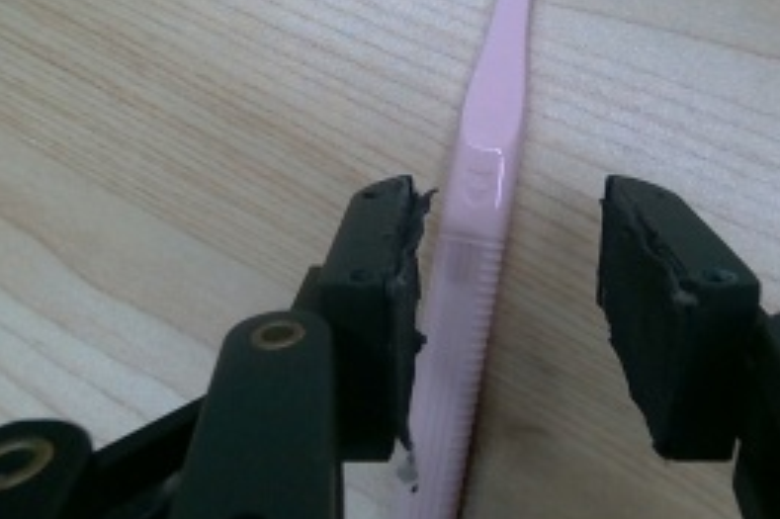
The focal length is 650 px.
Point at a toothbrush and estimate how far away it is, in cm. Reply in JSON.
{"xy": [484, 158], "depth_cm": 12.3}
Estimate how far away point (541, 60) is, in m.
0.126
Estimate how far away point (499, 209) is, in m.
0.123
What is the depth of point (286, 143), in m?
0.132
